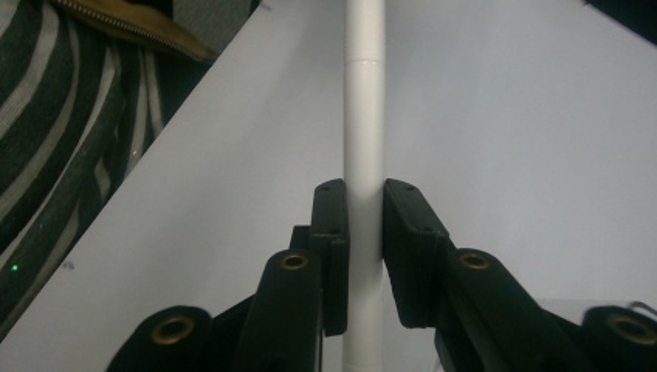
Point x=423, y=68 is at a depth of 25 centimetres.
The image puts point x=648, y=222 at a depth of 28 centimetres.
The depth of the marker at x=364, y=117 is 9 centimetres.
